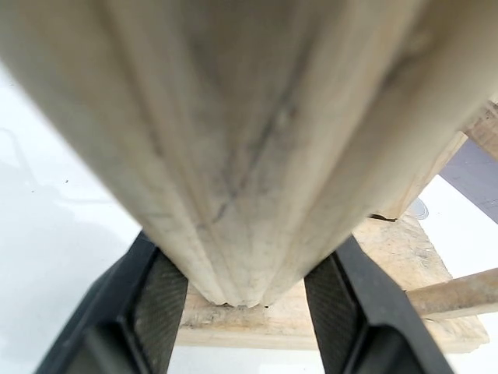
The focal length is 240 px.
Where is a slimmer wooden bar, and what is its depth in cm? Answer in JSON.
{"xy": [455, 292], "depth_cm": 10.8}
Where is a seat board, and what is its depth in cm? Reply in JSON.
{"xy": [393, 249], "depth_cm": 16.0}
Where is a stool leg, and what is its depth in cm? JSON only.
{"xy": [234, 149], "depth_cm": 4.2}
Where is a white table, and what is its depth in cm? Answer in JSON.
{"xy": [47, 202], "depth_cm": 16.1}
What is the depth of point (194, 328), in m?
0.101
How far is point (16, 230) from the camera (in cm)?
14.4
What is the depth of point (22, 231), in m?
0.144
